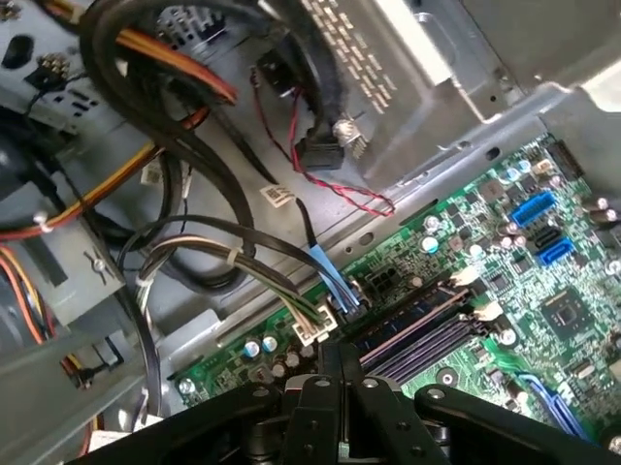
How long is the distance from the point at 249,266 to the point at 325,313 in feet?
0.171

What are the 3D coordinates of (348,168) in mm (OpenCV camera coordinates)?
(21, -38, 213)

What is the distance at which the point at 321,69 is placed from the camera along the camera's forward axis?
12.2 cm

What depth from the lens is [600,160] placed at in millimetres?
187

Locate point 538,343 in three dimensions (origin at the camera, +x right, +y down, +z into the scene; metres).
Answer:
(0.120, 0.057, 0.201)

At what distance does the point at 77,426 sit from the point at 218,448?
2.88 inches

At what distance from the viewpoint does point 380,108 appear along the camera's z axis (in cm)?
11.4

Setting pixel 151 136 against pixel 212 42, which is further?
pixel 212 42

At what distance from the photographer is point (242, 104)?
21.5 centimetres

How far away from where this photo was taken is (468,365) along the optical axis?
0.202 m

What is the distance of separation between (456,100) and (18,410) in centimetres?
15.6

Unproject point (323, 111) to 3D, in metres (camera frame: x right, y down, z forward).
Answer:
(0.004, -0.044, 0.134)

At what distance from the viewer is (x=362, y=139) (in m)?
0.157

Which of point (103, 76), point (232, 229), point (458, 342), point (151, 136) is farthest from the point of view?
point (458, 342)

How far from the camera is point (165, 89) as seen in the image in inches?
8.21

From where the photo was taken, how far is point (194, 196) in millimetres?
213

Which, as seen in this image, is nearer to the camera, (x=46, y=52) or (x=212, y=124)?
(x=46, y=52)

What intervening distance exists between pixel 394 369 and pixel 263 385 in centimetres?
10.7

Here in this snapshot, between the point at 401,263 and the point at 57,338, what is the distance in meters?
0.161

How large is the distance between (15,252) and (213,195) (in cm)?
9.4

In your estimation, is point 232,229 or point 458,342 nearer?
point 232,229

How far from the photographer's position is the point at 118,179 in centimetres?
15.3

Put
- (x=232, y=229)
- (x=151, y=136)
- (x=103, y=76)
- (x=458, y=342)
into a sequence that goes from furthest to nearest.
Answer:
(x=458, y=342)
(x=232, y=229)
(x=151, y=136)
(x=103, y=76)
